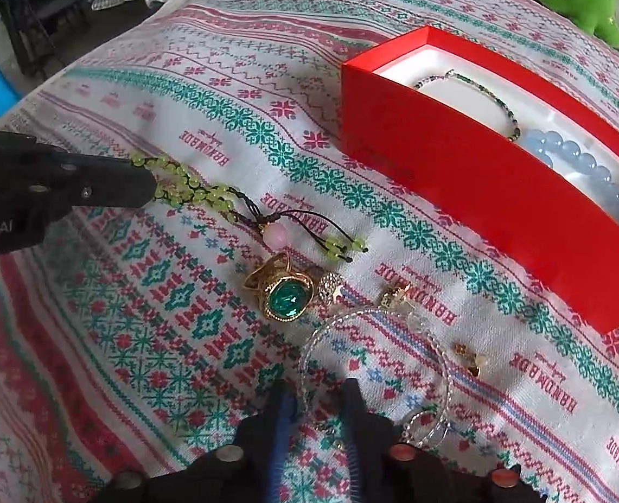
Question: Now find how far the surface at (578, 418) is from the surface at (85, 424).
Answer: My estimate is 20.9 cm.

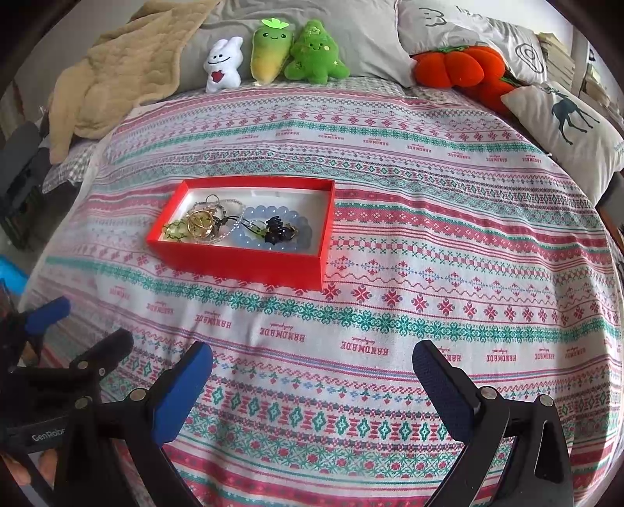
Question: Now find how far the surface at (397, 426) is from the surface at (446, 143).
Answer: My estimate is 39.9 cm.

